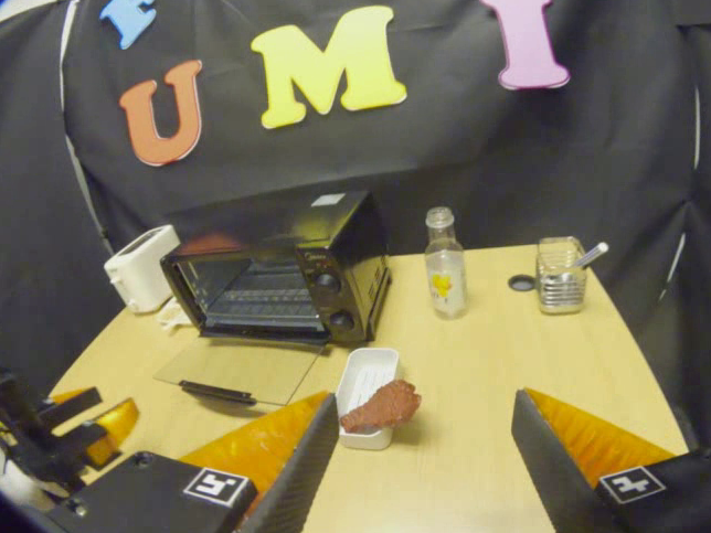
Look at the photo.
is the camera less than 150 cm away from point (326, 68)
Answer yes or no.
Yes
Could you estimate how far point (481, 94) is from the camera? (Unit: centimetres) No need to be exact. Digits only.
66
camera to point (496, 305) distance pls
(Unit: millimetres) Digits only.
560
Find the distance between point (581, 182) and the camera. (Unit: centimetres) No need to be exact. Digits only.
70
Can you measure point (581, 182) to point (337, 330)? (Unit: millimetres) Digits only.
681
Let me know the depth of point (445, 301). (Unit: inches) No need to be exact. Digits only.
21
